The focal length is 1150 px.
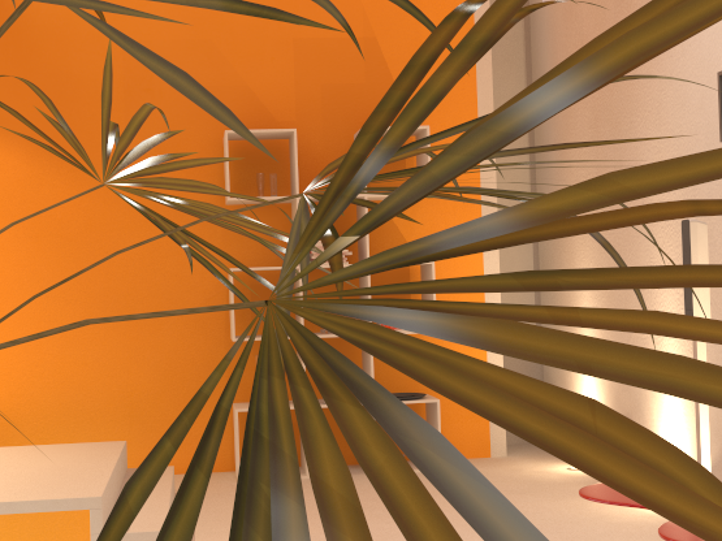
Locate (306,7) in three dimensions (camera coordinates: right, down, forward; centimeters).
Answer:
(-33, -160, 700)

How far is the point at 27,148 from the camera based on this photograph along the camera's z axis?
6.76m

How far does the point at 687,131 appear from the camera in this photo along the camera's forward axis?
5226 millimetres

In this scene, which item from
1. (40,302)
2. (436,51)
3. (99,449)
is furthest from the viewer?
(40,302)

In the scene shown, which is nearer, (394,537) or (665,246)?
(394,537)

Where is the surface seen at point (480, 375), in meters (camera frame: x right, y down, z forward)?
(0.08, 0.07, 0.78)

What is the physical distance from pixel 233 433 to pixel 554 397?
6.28 m

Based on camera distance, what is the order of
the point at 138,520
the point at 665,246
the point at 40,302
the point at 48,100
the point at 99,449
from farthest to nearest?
the point at 40,302 > the point at 99,449 > the point at 665,246 > the point at 138,520 > the point at 48,100

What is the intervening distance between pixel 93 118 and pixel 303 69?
4.26ft

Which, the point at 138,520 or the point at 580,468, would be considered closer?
the point at 580,468

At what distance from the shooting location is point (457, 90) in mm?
7132

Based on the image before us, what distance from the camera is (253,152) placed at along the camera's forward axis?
22.8ft

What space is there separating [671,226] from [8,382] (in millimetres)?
3848

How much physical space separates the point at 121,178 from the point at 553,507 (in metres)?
3.65

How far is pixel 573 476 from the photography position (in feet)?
20.9

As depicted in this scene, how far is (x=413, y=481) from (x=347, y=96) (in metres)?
6.43

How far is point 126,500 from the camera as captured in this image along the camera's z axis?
801 millimetres

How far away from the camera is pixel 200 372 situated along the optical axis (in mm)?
6883

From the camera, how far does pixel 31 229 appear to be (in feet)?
22.2

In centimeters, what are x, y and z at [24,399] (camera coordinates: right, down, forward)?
(-199, 76, 673)

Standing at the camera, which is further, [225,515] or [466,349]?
[466,349]

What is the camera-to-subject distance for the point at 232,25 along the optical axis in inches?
273

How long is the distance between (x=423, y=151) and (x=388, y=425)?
1190mm
